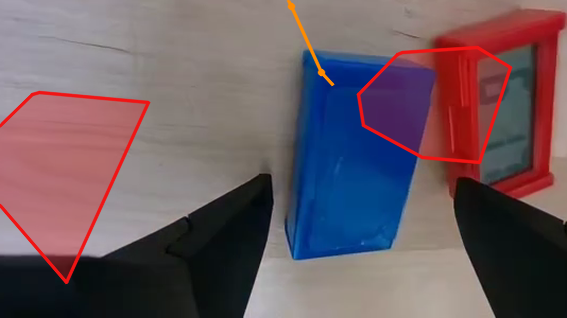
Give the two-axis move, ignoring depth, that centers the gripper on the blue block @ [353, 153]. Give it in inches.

0.1 in left, 0.7 in up

